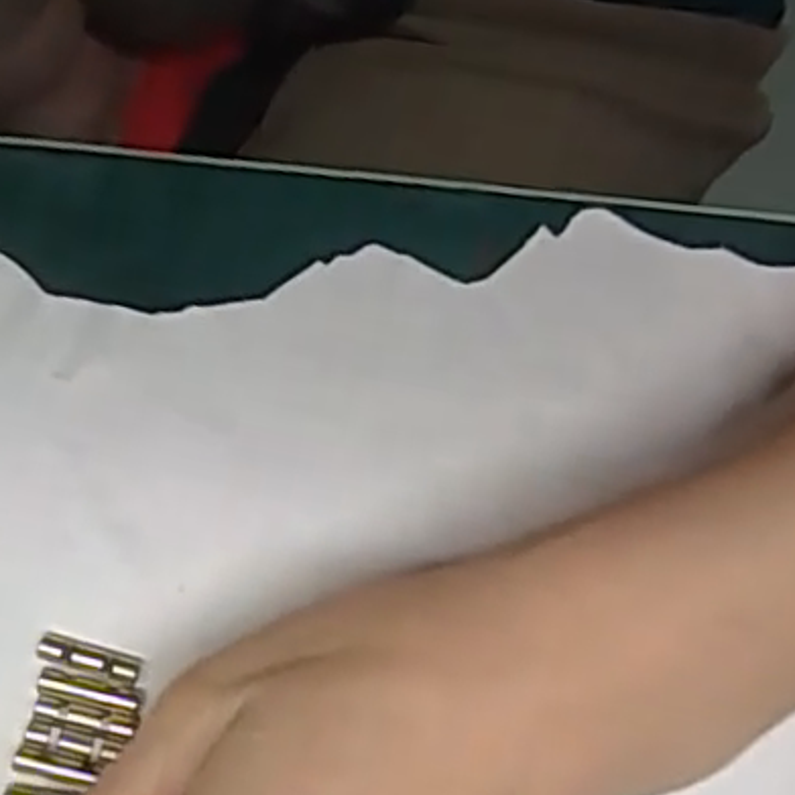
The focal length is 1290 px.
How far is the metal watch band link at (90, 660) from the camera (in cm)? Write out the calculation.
Endpoints: (37, 644), (140, 673)
Real span ≈ 2.1 cm
Span in the image = √((140 - 37)² + (673 - 644)²) = 107 px
Depth = focal length × real span / span in the image = 1290 × 2.1 / 107 = 25.3 cm
